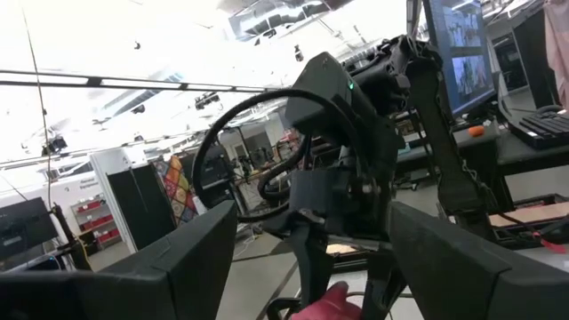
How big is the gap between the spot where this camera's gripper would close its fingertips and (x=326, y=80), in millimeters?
162

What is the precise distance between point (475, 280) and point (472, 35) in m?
1.360

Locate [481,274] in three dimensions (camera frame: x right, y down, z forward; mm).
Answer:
(42, 24, 61)

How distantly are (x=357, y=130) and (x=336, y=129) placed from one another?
19 millimetres

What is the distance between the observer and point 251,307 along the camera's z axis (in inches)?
93.43

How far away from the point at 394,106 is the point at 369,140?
64 mm

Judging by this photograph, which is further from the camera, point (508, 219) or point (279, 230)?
point (508, 219)

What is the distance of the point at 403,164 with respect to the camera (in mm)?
1069

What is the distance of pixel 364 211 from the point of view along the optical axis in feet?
0.768

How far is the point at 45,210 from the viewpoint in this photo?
258.4 cm

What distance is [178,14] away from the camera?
3495 mm

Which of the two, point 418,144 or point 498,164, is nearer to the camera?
point 498,164

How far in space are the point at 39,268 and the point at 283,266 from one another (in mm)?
2140

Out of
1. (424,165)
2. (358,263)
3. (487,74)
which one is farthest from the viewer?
(487,74)

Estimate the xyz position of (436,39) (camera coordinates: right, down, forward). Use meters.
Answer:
(0.436, -0.358, 0.830)

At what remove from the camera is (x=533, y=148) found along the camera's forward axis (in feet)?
2.808

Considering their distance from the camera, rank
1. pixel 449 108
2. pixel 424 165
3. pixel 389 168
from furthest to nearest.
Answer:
pixel 424 165 > pixel 449 108 > pixel 389 168

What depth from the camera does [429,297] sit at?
80 mm

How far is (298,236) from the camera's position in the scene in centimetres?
27.0

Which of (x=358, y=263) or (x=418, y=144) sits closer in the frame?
(x=358, y=263)

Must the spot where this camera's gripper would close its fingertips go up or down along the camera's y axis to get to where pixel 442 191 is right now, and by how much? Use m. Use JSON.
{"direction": "down", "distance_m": 0.039}

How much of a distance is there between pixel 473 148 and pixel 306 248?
862 millimetres

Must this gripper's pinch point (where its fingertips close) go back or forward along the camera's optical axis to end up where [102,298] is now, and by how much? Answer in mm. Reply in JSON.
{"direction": "back", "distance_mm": 70}

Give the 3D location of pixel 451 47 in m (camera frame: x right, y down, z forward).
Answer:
(0.525, -0.369, 0.913)

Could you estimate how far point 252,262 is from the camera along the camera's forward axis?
3.303m

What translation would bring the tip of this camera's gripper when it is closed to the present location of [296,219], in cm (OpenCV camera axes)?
(-0.1, 3.5, 16.9)

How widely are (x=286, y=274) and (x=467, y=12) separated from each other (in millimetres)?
2399
